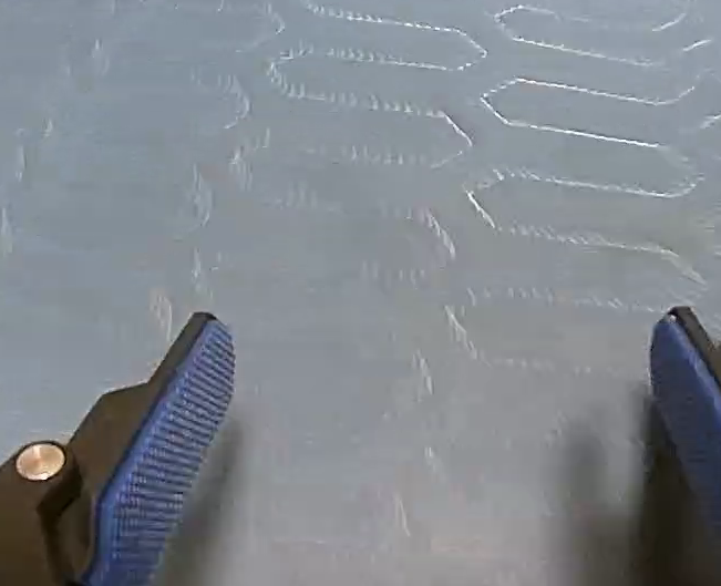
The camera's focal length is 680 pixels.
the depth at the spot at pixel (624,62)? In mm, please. ~185mm
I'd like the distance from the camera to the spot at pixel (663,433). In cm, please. ~14.0cm
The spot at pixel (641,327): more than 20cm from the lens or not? nope
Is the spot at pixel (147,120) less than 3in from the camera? nope
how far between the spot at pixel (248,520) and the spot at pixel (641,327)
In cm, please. ~9.7cm
